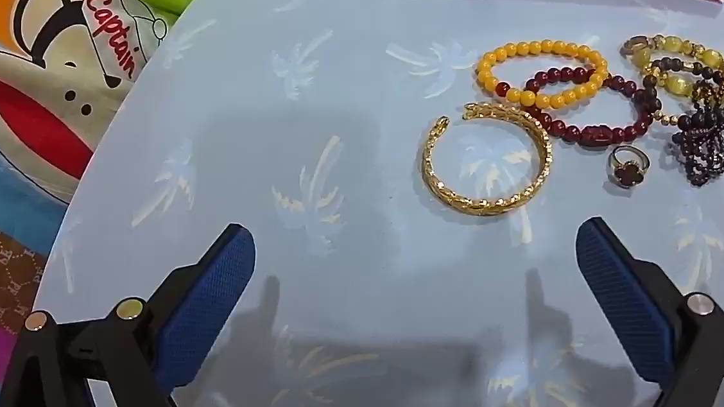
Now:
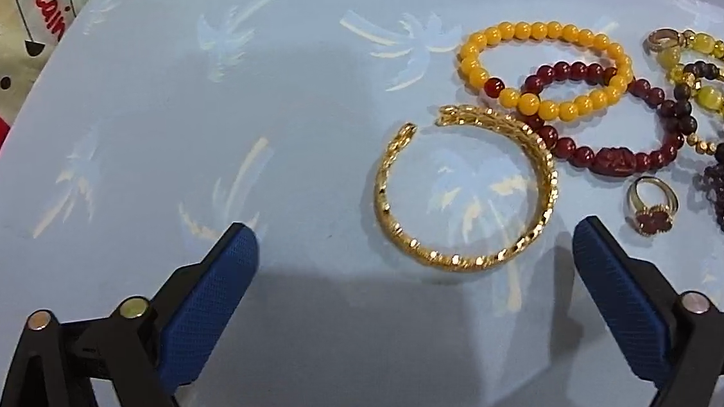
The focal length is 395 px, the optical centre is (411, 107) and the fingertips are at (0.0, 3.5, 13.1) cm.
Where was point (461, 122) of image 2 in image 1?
[481, 115]
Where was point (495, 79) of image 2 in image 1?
[503, 83]
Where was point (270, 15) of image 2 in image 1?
[329, 49]
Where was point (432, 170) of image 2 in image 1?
[461, 149]
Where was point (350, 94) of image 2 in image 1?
[397, 101]
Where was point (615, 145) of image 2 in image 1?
[596, 123]
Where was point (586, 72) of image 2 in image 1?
[572, 74]
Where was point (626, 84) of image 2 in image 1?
[602, 80]
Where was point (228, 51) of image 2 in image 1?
[300, 77]
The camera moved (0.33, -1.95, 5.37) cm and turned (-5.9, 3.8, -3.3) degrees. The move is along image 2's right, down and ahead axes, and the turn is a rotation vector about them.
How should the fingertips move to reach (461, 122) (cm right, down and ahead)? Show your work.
Match in image 1: (481, 115)
Lens distortion: small
Without the rotation = (481, 115) rotated by (5.9, -3.8, 3.3) degrees = (455, 78)
Parallax in y = 78 − 122 = -44 px
Pixels from centre = 78 − 107 = -29 px
Depth = (focal length × move down − pixels from centre × move ahead) / parallax = (395 × (-1.95) − (-29) × 5.37) / (-44) = (-770.25 − (-155.73)) / (-44) = -614.52 / (-44) = 14.0 cm
Right of the camera = (x − centre x) × depth / focal length = (461 − 411) × 14.0 / 395 = 1.8 cm
Down from the camera = (y − centre y) × depth / focal length = (122 − 107) × 14.0 / 395 = 0.5 cm
From the fingertips = (right, down, depth) − fingertips = (1.8, 0.5, 14.0) − (0.0, 3.5, 13.1) = (1.8, -3.0, 0.9) cm
Between the fingers? no
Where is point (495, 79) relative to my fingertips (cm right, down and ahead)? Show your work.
Match in image 1: (503, 83)
Lens distortion: small
Without the rotation = (503, 83) rotated by (5.9, -3.8, 3.3) degrees = (479, 47)
Parallax in y = 47 − 79 = -32 px
Pixels from centre = 47 − 107 = -60 px
Depth = (focal length × move down − pixels from centre × move ahead) / parallax = (395 × (-1.95) − (-60) × 5.37) / (-32) = (-770.25 − (-322.2)) / (-32) = -448.05 / (-32) = 14.0 cm
Right of the camera = (x − centre x) × depth / focal length = (495 − 411) × 14.0 / 395 = 3.0 cm
Down from the camera = (y − centre y) × depth / focal length = (79 − 107) × 14.0 / 395 = -1.0 cm
From the fingertips = (right, down, depth) − fingertips = (3.0, -1.0, 14.0) − (0.0, 3.5, 13.1) = (3.0, -4.5, 0.9) cm
Between the fingers? no
